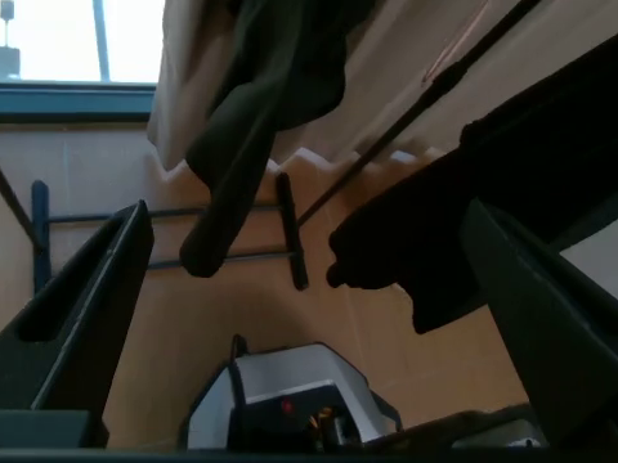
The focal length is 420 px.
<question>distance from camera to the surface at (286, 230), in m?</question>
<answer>1.42</answer>
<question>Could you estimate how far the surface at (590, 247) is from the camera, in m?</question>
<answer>1.56</answer>
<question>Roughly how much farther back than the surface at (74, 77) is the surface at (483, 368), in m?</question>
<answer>0.36</answer>
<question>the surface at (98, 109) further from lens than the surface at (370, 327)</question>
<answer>nope</answer>
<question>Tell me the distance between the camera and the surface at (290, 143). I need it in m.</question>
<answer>1.37</answer>
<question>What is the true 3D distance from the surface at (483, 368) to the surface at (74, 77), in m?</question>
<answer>1.68</answer>
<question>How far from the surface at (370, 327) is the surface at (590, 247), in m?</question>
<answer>0.84</answer>
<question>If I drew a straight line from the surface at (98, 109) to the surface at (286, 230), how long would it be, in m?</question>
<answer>0.70</answer>
